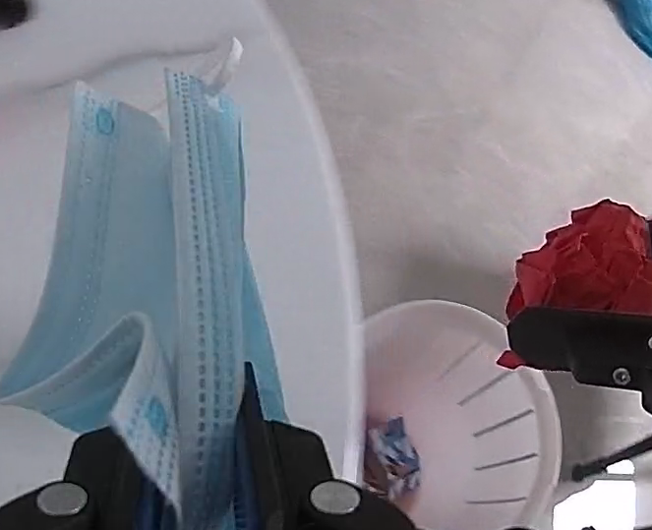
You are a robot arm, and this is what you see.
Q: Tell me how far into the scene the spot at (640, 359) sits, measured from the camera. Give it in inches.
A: About 5 inches.
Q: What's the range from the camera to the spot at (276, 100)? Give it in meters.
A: About 0.35 meters.
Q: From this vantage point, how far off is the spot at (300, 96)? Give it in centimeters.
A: About 35 centimeters.
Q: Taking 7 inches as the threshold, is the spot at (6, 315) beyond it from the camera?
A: Yes.
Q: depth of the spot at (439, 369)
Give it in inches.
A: About 26 inches.
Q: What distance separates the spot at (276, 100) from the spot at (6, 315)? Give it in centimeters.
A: About 20 centimeters.
